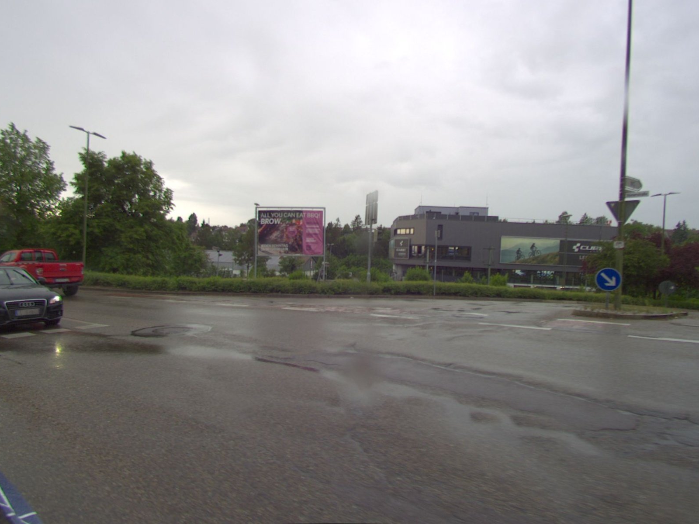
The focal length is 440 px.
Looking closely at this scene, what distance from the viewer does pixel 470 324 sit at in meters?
10.1

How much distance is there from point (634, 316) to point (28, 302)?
14.2 m

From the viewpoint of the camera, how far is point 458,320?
10.8m

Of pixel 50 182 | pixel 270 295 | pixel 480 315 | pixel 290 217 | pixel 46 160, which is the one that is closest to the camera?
pixel 480 315

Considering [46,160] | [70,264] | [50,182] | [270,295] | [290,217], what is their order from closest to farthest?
[70,264] < [270,295] < [290,217] < [50,182] < [46,160]

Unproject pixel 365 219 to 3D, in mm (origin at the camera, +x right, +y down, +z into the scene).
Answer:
(772, -1950, 20724)

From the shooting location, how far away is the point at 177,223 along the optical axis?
2869cm

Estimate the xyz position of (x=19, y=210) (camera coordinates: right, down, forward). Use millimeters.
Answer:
(-20113, -3054, 26000)

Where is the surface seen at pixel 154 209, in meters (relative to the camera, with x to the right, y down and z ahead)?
(-11.43, -2.96, 25.22)

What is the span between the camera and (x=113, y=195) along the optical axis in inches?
985

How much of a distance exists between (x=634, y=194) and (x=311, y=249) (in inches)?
488

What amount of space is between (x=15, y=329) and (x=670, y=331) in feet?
45.4

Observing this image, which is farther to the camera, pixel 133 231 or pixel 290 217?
pixel 133 231

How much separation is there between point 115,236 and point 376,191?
15529mm

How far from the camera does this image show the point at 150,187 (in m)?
27.7

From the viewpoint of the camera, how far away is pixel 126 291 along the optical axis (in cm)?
2056

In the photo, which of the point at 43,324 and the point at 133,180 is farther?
the point at 133,180

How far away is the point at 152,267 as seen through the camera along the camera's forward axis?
26.0 meters

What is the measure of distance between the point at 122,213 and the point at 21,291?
66.8ft

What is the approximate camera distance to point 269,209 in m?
19.9

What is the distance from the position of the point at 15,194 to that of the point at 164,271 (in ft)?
33.8

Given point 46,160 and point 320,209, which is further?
point 46,160

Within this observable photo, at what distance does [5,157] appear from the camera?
91.3ft
